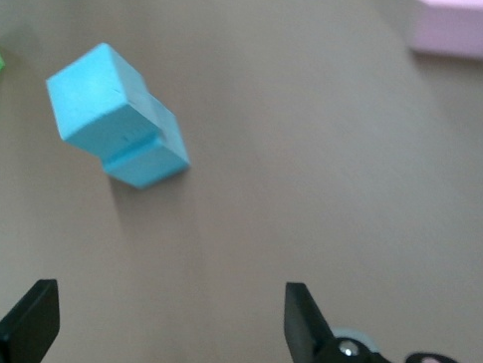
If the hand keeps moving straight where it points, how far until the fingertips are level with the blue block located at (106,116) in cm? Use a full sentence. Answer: The gripper's remaining advance to be level with the blue block located at (106,116) is 12.5 cm.
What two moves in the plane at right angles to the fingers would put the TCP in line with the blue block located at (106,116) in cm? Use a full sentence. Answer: Lining up the fingers on the blue block located at (106,116) means moving them 5.7 cm left and 7.0 cm up.
